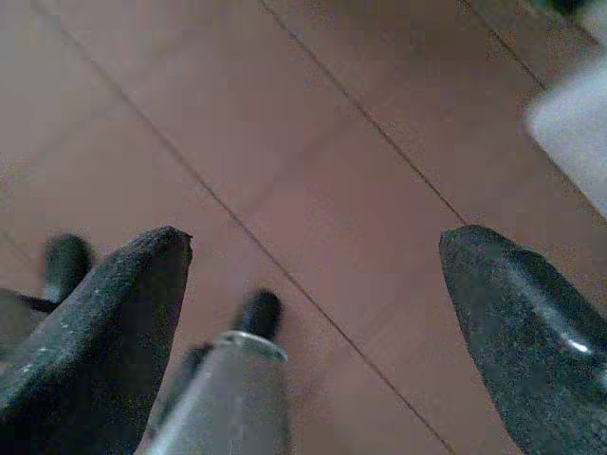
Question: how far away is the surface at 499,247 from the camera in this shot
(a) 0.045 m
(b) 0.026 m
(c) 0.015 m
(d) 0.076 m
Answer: d

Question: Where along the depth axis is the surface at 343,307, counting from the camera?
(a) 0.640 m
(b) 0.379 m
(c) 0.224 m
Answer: a

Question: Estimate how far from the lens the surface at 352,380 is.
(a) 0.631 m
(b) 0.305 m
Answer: a

